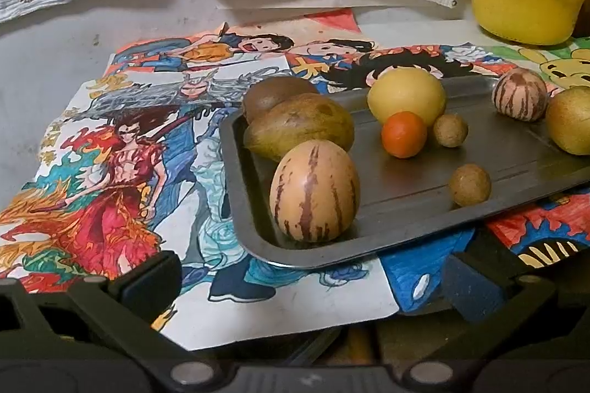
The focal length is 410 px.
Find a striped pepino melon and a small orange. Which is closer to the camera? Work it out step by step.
Striped pepino melon: pixel (315, 185), depth ≈ 20.2 cm
Small orange: pixel (404, 133), depth ≈ 28.3 cm
Compare the depths: 20.2 < 28.3
Closer: striped pepino melon
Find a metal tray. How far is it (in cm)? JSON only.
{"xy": [407, 205], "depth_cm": 25.1}
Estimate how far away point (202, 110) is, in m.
0.37
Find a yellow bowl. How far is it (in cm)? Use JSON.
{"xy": [514, 11], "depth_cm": 50.3}
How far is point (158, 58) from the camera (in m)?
0.52
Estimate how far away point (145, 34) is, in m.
0.58
